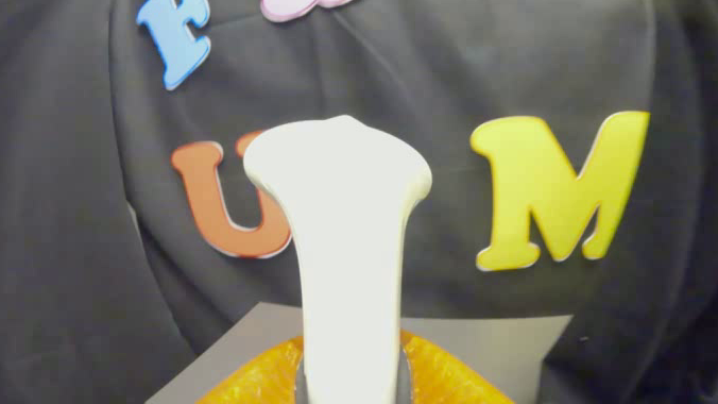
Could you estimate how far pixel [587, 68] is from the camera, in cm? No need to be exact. 45 cm
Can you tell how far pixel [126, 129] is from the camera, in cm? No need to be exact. 66 cm
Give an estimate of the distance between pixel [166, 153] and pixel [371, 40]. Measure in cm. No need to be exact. 53 cm
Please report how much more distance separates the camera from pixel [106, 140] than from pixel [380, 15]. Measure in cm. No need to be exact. 13 cm
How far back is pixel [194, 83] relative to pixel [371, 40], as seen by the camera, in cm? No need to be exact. 10 cm
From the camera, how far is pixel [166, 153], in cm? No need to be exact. 70 cm
